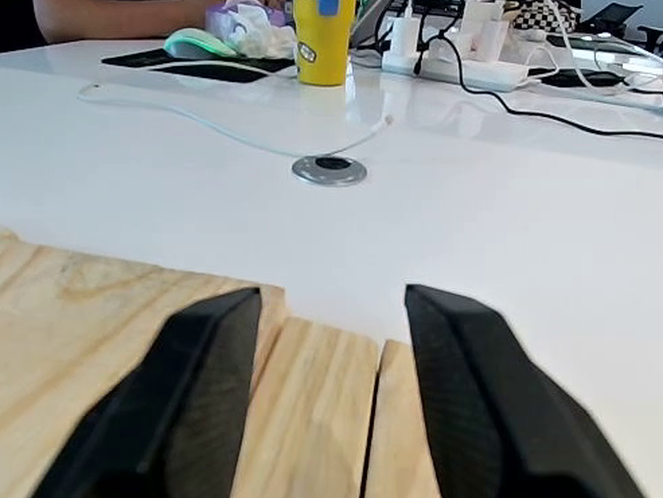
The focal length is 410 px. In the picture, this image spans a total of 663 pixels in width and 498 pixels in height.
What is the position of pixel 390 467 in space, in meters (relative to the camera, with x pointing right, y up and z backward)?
(0.015, -0.056, -0.100)

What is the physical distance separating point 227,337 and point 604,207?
29.9 centimetres

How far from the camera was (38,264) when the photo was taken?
0.509ft

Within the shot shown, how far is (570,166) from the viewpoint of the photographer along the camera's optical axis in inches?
14.12

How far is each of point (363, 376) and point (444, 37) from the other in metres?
0.633

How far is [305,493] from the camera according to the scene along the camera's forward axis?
0.093 meters

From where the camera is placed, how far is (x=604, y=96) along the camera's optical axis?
24.13 inches

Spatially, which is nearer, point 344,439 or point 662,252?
point 344,439

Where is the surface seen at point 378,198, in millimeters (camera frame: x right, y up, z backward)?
(32, 34, -283)

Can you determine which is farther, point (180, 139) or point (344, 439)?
point (180, 139)

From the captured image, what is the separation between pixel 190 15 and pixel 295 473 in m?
0.946

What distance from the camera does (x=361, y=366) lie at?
127 mm

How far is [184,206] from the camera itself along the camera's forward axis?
0.252 m

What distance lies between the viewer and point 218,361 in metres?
0.071

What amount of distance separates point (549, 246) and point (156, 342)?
23.1cm

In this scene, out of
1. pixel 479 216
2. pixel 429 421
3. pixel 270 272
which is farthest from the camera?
pixel 479 216

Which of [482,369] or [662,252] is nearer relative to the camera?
[482,369]

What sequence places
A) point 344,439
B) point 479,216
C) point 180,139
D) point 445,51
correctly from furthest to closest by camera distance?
point 445,51
point 180,139
point 479,216
point 344,439

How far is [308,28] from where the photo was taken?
558mm

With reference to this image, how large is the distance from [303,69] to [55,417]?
565 mm

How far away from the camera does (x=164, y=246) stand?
8.38 inches

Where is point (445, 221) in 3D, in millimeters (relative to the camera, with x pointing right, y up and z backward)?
(71, 17, -260)

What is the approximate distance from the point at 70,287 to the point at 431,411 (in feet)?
0.439
